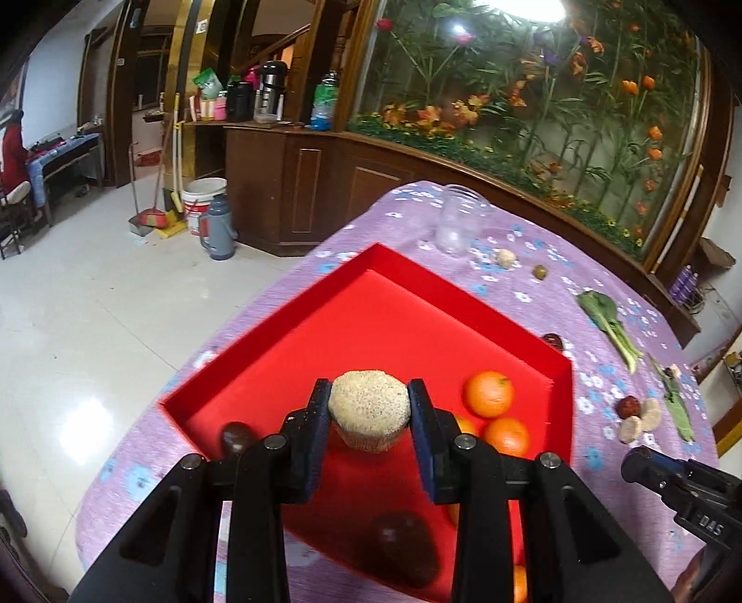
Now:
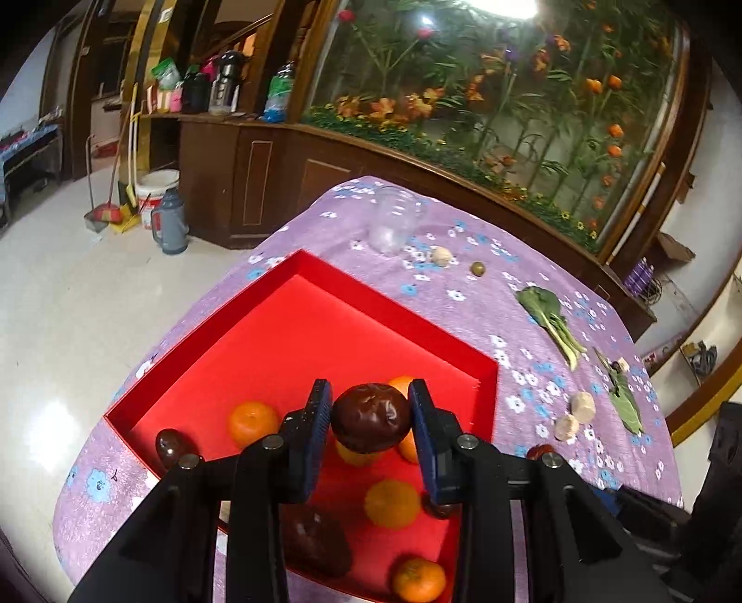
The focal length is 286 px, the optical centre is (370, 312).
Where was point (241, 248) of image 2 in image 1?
[291, 256]
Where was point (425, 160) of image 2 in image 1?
[474, 168]
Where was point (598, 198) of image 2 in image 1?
[641, 203]
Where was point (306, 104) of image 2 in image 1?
[353, 112]
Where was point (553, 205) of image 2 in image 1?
[600, 212]
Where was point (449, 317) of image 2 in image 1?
[519, 317]
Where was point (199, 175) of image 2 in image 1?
[246, 182]
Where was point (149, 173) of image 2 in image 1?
[195, 180]
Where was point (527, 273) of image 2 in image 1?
[583, 279]
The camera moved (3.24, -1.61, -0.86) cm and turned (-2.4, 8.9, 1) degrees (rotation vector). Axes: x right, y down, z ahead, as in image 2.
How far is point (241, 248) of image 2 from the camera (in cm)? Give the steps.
Same point in image 1: (291, 256)
Lens distortion: too large to triangulate
Depth ≈ 148.7 cm
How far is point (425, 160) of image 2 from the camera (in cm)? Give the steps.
Same point in image 1: (474, 168)
Lens distortion: too large to triangulate
Depth ≈ 117.6 cm
